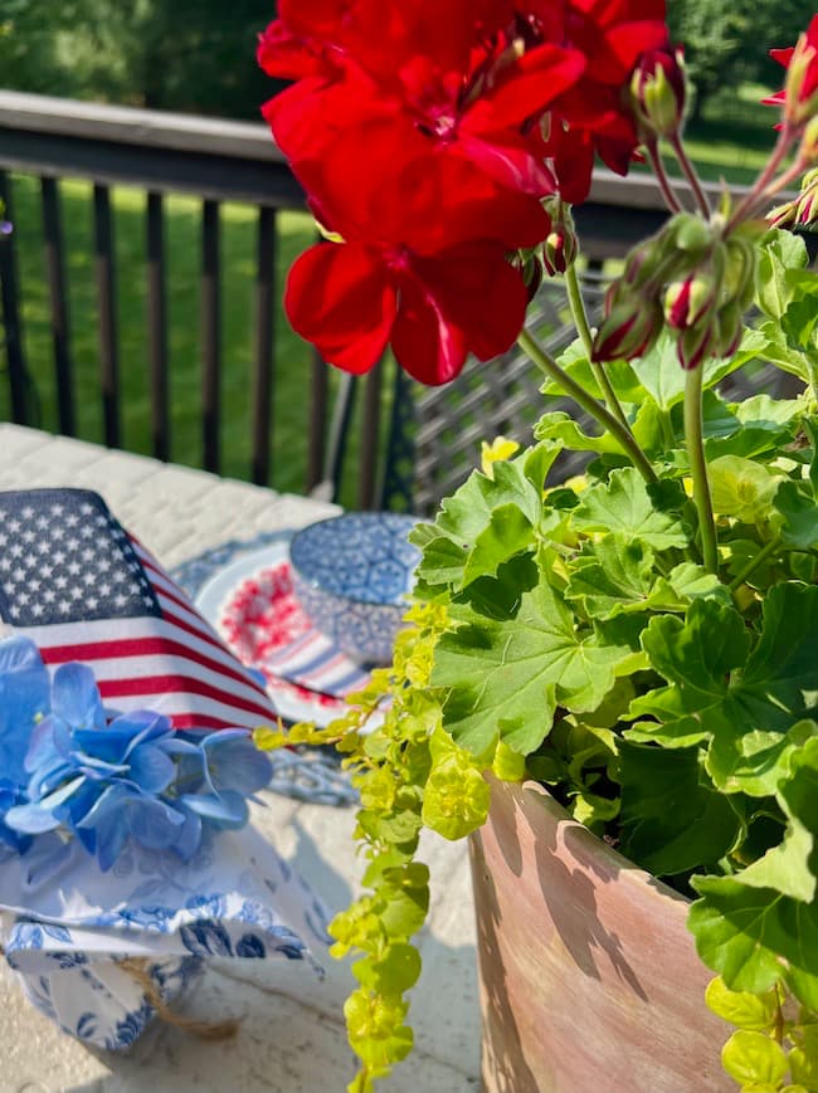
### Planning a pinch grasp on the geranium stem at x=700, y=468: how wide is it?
0.6 cm.

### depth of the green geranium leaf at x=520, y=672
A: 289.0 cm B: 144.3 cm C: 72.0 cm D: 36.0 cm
C

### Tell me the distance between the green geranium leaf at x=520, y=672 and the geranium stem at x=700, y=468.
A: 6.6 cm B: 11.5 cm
B

